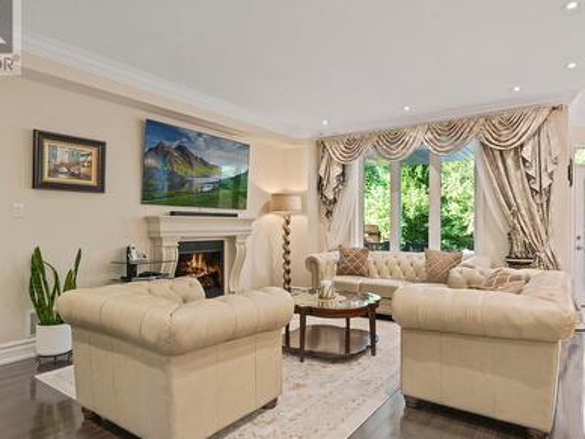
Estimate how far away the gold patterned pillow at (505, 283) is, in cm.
317.7
